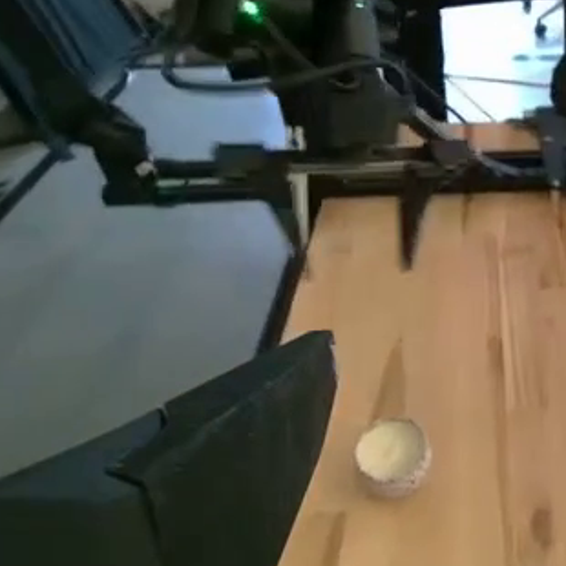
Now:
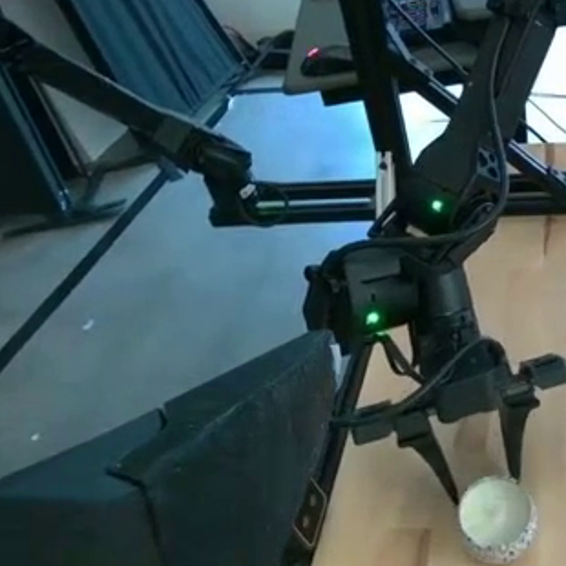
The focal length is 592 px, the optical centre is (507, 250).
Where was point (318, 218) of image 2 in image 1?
[223, 197]
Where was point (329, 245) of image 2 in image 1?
[237, 226]
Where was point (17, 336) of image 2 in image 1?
out of view
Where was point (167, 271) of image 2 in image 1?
[58, 258]
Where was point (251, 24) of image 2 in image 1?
out of view
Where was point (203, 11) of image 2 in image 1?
out of view
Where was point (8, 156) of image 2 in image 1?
out of view
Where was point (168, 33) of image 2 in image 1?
out of view
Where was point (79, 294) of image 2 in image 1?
out of view
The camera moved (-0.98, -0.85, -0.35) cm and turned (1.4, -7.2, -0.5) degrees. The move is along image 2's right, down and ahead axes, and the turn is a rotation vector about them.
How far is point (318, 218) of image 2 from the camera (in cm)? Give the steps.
Match in image 1: (223, 197)
Lens distortion: small
Corrected for the turn = (223, 197) rotated by (-1.4, 7.2, 0.5) degrees = (311, 212)
Shift in x = 311 - 318 = -7 px, too small to triangulate
Estimated depth ≈ 84.3 cm
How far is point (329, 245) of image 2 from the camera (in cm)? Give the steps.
Match in image 1: (237, 226)
Lens distortion: small
Corrected for the turn = (237, 226) rotated by (-1.4, 7.2, 0.5) degrees = (323, 239)
Shift in x = 323 - 329 = -6 px, too small to triangulate
Estimated depth ≈ 216.2 cm
